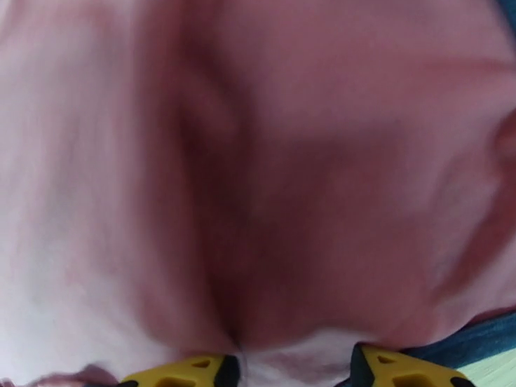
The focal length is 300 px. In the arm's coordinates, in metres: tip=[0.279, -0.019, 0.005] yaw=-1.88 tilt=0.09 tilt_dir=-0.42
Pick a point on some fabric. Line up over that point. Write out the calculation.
Fabric: at (277, 180)
Spot straight below the gripper: (296, 360)
Error right in the picture ≈ -0.005 m
Error up in the picture ≈ 0.060 m
Picture right, in the arm's axes = (cos(yaw), sin(yaw)) = (cos(-1.88), sin(-1.88)) = (-0.304, -0.953)
Picture up, in the arm's axes = (-sin(yaw), cos(yaw)) = (0.953, -0.304)
Move = error right × picture right + error up × picture up = -0.005 × (-0.304, -0.953) + 0.060 × (0.953, -0.304) = (0.059, -0.013) m
Goal = tip + move = (0.279, -0.019) + (0.059, -0.013) = (0.338, -0.032) m
Length of the move = √(0.059² + (-0.013)²) = 0.060 m
Lined up already (within 0.02 m)? 0.060 ≥ 0.02, so no
